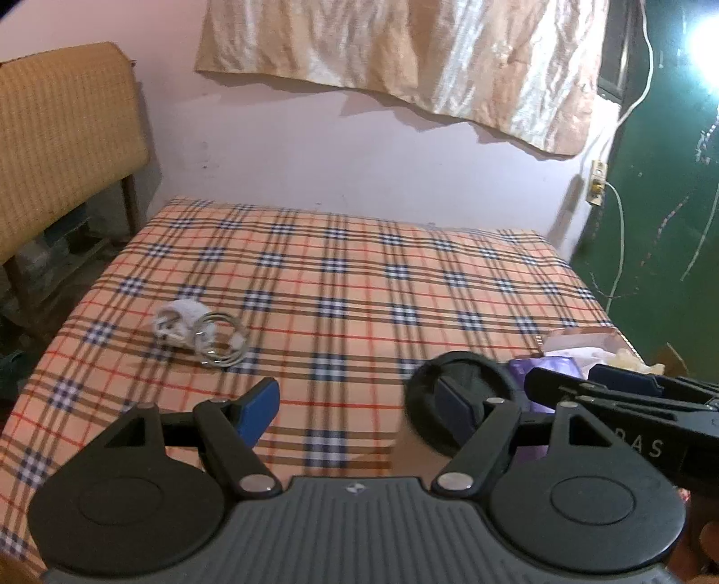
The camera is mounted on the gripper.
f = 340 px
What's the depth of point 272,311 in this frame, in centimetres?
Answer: About 41.9 cm
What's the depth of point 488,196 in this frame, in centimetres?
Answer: About 106.3 cm
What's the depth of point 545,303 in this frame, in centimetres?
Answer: About 52.0 cm
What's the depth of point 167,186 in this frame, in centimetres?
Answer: About 103.0 cm
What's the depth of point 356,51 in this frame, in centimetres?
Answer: About 76.8 cm
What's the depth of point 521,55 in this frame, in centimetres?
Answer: About 73.3 cm
